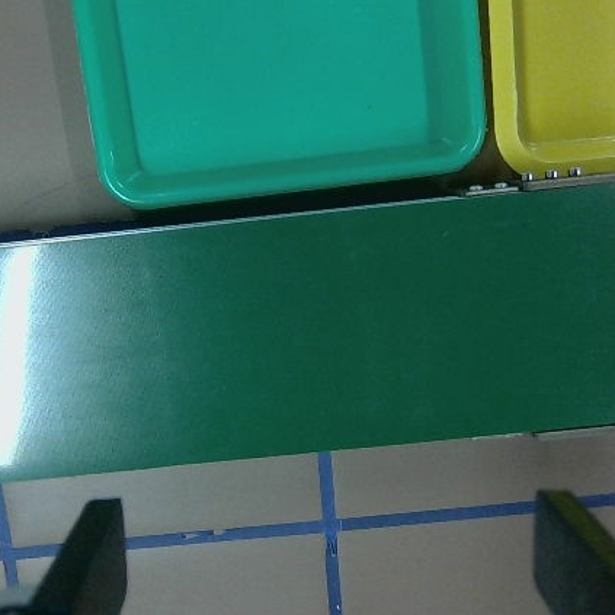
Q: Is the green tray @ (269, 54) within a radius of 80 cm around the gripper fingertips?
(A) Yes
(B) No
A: A
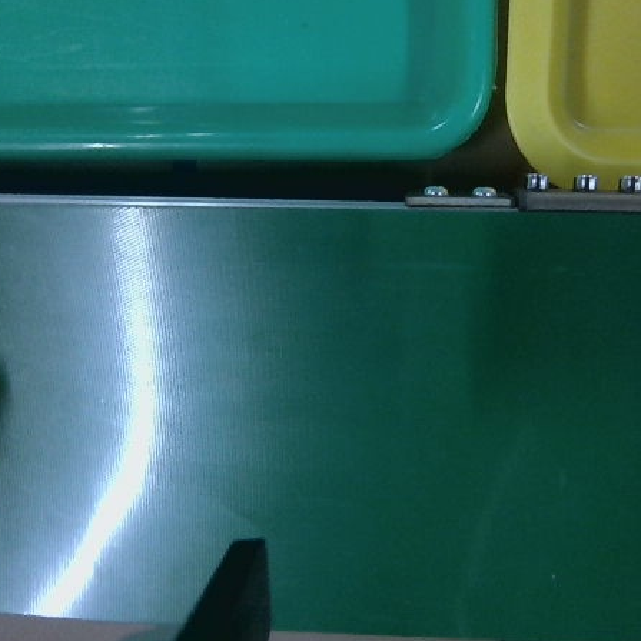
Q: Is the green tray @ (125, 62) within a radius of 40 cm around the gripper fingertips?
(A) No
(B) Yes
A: B
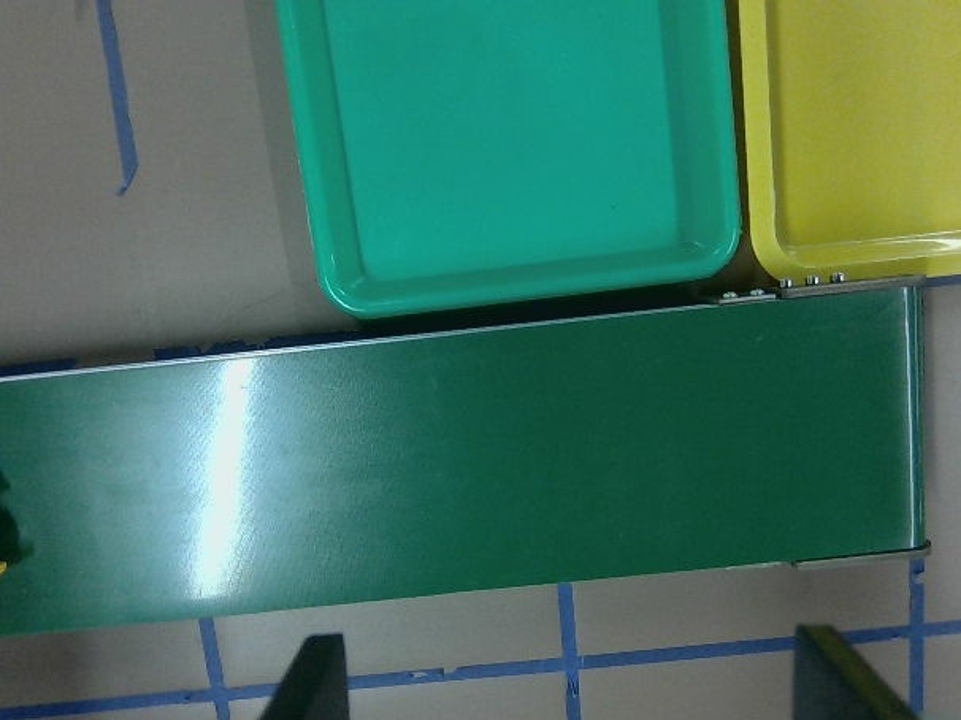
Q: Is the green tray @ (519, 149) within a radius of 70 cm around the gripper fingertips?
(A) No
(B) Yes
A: B
